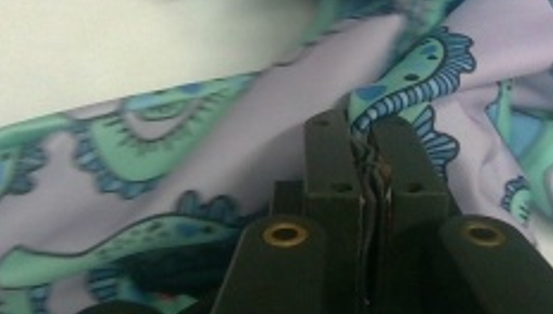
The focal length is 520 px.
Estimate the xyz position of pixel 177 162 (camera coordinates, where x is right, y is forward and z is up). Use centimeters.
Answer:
(-2.1, 11.4, -0.1)

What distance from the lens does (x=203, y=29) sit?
0.189 meters

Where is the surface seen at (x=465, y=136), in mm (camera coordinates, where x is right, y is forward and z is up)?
(48, 127, 5)

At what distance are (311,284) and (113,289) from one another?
6.7cm

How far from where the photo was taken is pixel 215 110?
119 mm

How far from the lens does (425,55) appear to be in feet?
0.470

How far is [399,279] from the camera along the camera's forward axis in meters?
0.081

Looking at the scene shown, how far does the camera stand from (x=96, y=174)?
0.109 metres

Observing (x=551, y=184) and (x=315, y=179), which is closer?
(x=315, y=179)

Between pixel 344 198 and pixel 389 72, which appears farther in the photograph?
pixel 389 72

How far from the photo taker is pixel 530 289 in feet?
0.200

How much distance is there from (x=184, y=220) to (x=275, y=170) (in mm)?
22

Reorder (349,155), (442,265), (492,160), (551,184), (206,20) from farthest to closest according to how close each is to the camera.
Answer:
(206,20)
(551,184)
(492,160)
(349,155)
(442,265)

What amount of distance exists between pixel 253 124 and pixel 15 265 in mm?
56

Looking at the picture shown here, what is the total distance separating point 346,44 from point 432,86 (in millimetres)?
26

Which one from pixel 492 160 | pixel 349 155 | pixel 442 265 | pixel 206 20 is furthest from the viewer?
pixel 206 20

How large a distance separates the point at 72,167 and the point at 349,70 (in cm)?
6.7

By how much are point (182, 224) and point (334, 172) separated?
0.039m

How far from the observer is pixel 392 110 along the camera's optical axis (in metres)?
0.124

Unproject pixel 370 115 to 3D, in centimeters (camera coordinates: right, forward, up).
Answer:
(2.2, 11.7, 1.0)

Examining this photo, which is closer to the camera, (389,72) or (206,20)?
(389,72)

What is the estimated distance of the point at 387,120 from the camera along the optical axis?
11.0 cm

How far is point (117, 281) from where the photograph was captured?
0.118 metres
